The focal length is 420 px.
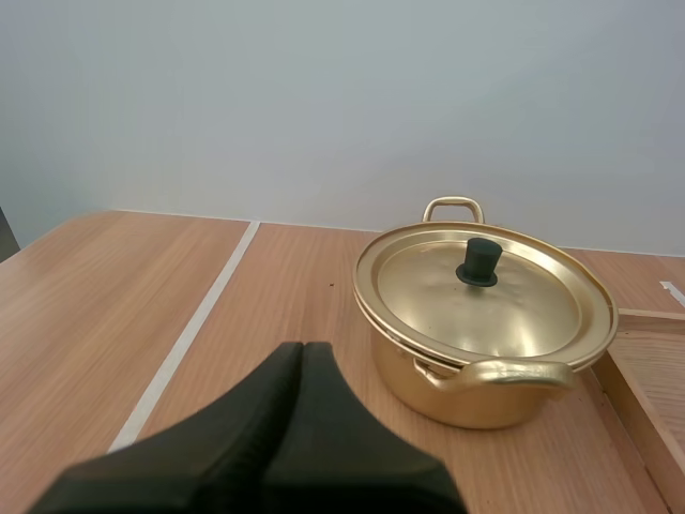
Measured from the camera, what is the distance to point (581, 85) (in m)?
0.394

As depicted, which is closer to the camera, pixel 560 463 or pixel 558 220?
pixel 560 463

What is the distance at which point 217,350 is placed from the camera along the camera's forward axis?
312 millimetres

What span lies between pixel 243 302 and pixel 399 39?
0.282m

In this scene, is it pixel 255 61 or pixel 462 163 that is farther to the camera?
pixel 462 163

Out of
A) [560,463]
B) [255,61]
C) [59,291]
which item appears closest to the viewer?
[560,463]

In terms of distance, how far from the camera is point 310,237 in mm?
473

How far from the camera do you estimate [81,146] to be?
0.472 metres

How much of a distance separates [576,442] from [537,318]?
87mm

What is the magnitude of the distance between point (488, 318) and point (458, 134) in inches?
9.69

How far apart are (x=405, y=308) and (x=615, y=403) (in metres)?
0.165

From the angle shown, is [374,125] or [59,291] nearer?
[59,291]

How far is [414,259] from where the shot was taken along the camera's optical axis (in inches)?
12.03

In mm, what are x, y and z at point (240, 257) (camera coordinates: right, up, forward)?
(-113, -2, 428)

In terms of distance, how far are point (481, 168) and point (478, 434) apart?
0.282 meters

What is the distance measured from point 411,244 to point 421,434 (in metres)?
0.141

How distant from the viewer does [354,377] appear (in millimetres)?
297

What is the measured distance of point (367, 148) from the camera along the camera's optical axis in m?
0.444

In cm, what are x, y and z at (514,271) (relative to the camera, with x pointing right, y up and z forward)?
(11.5, -1.1, 29.1)

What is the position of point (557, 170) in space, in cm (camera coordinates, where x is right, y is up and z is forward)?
(22.0, 9.0, 43.9)

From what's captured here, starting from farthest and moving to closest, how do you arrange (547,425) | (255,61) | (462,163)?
(462,163) → (255,61) → (547,425)

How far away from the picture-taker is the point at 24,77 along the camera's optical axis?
43.6 cm

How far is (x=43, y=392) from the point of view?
271 mm
